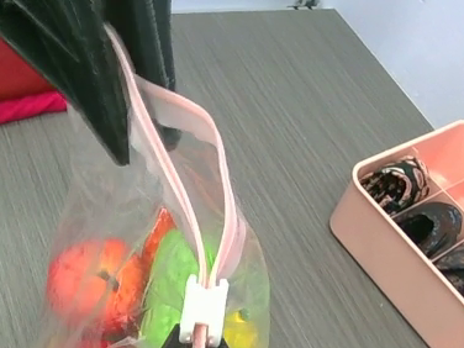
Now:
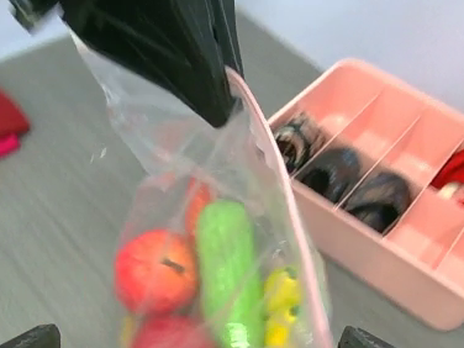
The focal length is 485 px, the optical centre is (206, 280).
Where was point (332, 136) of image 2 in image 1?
[440, 189]
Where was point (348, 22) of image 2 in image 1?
out of view
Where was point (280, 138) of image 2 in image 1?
[393, 173]
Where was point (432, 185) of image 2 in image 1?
out of view
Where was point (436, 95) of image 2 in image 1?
out of view
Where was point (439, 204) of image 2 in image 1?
out of view
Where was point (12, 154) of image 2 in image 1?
hidden
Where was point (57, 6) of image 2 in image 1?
moved
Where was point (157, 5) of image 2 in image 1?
moved
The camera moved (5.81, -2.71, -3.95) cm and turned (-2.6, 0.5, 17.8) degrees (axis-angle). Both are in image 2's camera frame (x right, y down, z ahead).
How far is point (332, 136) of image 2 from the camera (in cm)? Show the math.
In image 1: (440, 189)
Lens distortion: small
With the camera's turn undone = (440, 189) rotated by (2.6, -0.5, -17.8) degrees = (395, 99)
Shift in x = 395 - 332 = 63 px
Pixels from centre = 395 - 206 = 189 px
Depth = (focal length * move right - pixels from centre * move ahead) / shift = (485 * 5.81 - 189 * (-3.95)) / 63 = (2817.85 - (-746.55)) / 63 = 3564.4 / 63 = 56.6 cm
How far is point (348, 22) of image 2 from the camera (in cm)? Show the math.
In image 1: out of view, so can't triangulate
Estimated depth: about 66.2 cm
